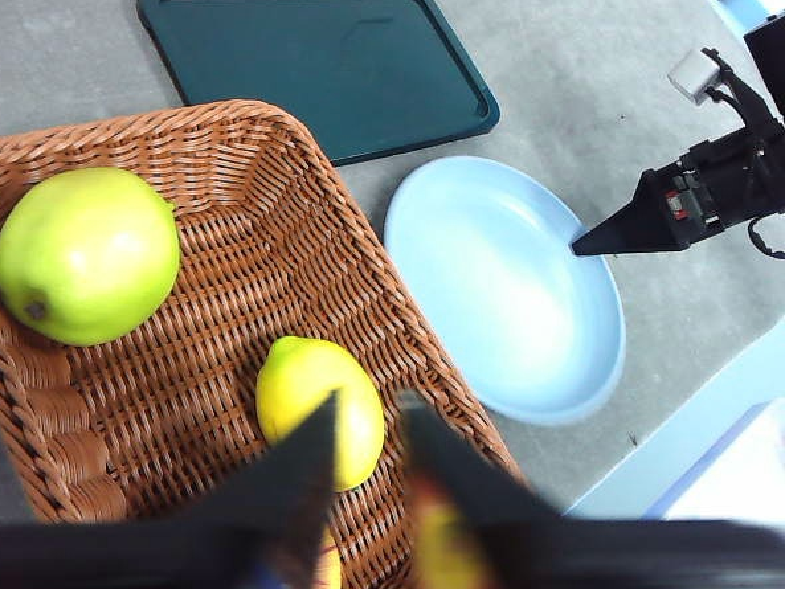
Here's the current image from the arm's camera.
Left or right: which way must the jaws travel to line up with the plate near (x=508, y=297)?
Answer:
right
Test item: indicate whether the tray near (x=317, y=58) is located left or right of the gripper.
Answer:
left
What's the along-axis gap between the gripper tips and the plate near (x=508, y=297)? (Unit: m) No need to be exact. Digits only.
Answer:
0.31
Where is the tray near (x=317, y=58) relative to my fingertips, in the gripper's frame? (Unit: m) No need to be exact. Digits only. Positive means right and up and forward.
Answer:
-0.04, 0.07, 0.39
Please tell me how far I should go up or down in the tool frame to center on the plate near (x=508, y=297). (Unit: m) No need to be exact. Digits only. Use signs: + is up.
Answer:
-0.09
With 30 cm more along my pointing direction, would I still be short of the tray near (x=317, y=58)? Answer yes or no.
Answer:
Yes.
